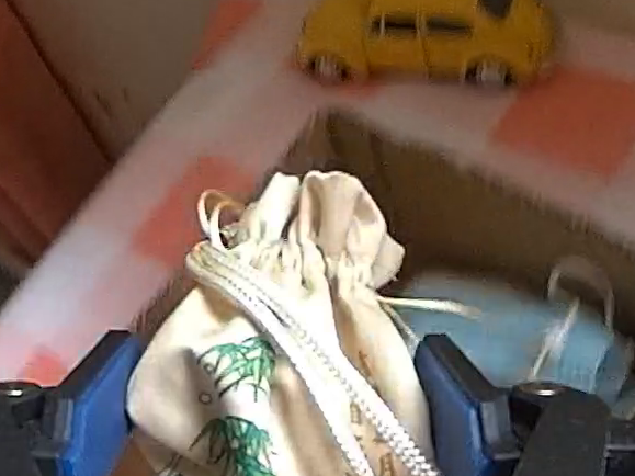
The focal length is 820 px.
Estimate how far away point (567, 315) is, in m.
0.225
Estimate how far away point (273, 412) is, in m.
0.128
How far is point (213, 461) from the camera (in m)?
0.130
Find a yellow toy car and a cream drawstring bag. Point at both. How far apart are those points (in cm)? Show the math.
Yellow toy car: at (431, 15), depth ~ 33.1 cm
Cream drawstring bag: at (279, 412), depth ~ 12.8 cm
Gap across the image ~ 11.8 cm
Depth gap = 33.1 - 12.8 = 20.3 cm
Straight-line distance = sqrt(gap across the image**2 + depth gap**2) = sqrt(11.8**2 + 20.3**2) = 23.5 cm
